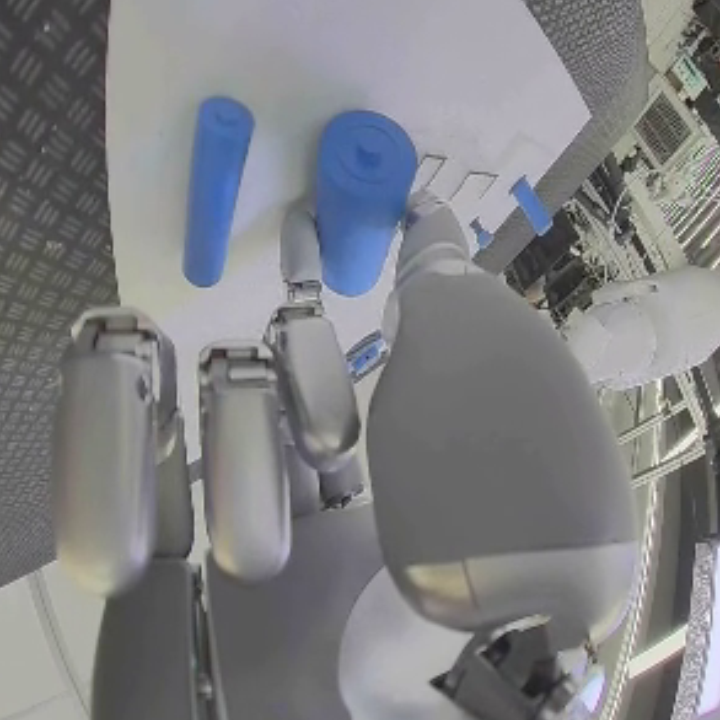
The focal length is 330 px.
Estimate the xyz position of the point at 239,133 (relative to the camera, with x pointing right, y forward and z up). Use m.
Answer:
(-0.029, 0.066, 0.041)

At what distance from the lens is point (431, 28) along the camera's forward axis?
8.6 centimetres

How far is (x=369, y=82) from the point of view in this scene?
9.3 centimetres

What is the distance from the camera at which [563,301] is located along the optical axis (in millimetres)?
1606

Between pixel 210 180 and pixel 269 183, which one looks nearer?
pixel 210 180

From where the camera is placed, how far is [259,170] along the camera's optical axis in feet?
0.322

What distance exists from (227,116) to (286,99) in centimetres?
2.4

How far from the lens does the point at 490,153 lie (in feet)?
0.600

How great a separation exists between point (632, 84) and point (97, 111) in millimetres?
508

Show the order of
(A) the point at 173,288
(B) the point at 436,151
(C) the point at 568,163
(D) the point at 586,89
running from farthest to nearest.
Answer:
(C) the point at 568,163 → (D) the point at 586,89 → (B) the point at 436,151 → (A) the point at 173,288

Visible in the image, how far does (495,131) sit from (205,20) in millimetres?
167

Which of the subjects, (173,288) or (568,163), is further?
(568,163)

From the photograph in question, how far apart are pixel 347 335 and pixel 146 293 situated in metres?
0.216

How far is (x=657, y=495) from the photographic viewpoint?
1.711m

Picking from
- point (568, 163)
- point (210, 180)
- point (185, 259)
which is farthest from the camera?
point (568, 163)

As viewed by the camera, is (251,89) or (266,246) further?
(266,246)

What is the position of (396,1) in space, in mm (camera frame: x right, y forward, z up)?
(10, 72, 83)

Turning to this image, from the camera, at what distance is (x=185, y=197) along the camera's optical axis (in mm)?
89

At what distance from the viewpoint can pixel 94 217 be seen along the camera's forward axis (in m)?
0.074

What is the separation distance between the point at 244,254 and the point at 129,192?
0.056 m

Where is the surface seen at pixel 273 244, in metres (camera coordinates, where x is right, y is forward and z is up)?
(-0.037, 0.135, 0.039)

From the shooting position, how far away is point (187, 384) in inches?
7.34
